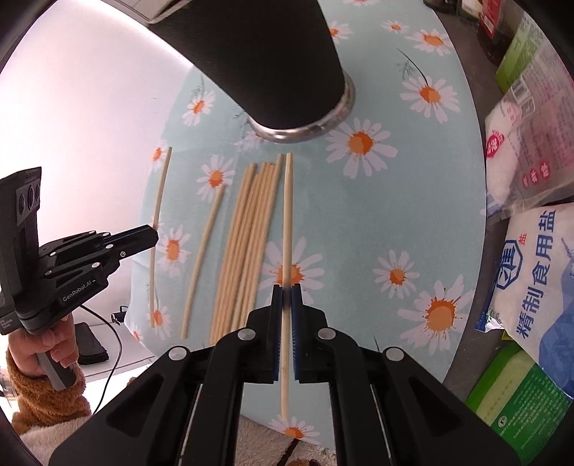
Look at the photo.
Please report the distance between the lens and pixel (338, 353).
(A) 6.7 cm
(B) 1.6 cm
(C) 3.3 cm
(A)
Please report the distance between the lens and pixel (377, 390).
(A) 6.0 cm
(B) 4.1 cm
(A)
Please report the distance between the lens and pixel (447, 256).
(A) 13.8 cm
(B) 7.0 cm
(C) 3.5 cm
(A)
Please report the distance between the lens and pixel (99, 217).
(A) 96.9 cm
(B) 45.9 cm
(A)
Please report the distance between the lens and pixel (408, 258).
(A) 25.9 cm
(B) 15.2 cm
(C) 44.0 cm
(B)
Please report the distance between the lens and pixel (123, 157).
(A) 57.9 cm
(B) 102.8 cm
(B)
